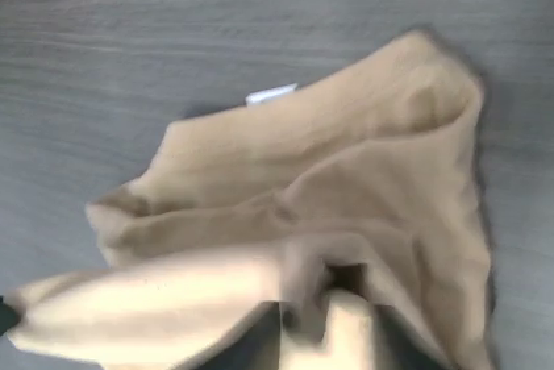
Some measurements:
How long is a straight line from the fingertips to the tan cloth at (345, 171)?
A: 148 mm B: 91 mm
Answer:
B
